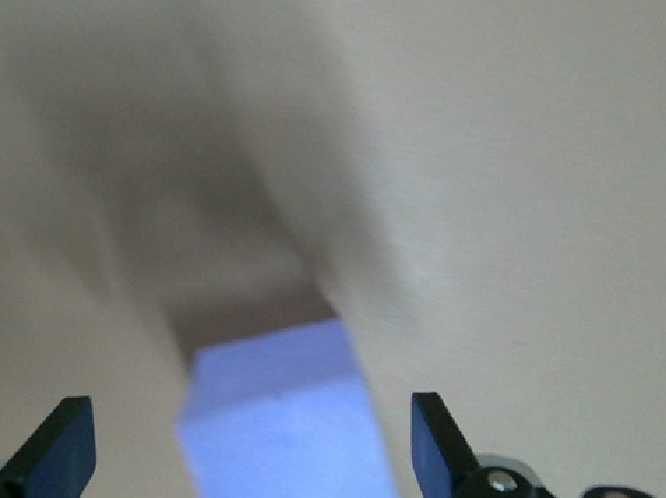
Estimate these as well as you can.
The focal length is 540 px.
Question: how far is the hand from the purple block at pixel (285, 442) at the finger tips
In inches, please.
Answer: Around 0.6 in to the purple block at pixel (285, 442).

